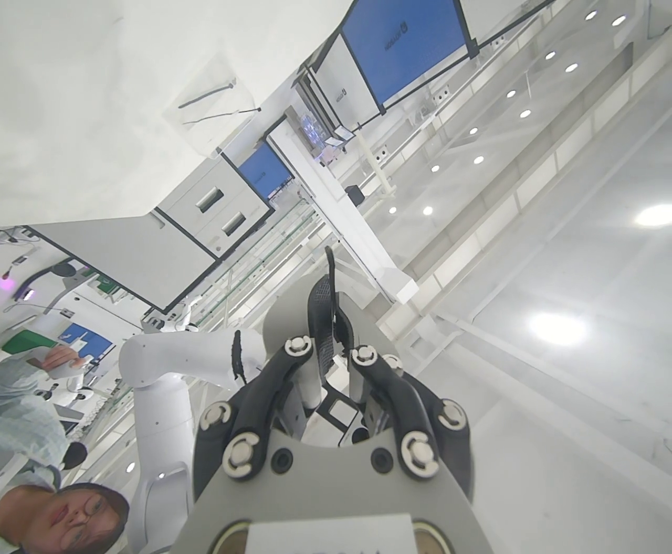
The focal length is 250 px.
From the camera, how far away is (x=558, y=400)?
228.5 centimetres

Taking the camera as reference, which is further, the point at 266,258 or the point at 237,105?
the point at 266,258

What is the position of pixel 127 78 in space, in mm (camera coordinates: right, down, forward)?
(-156, -163, 174)

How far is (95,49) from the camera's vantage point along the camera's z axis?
0.432 feet

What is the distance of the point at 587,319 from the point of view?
2.406 metres

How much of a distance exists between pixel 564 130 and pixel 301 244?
455.4 centimetres

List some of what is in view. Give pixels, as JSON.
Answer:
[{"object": "clear bag", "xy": [210, 99]}, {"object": "zip tie", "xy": [329, 264]}]

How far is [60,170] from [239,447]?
285 mm

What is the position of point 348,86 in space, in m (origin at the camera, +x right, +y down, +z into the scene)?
(0.171, -2.187, 2.494)

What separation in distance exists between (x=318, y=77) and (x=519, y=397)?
164.75 inches

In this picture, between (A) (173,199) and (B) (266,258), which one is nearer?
(A) (173,199)

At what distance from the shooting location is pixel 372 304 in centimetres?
399.0

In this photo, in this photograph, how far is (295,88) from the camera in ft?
9.192

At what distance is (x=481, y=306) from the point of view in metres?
3.237

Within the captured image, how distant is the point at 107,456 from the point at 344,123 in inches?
239.85

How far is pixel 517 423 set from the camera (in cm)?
244.1

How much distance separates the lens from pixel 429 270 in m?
3.638

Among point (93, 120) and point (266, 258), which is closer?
point (93, 120)
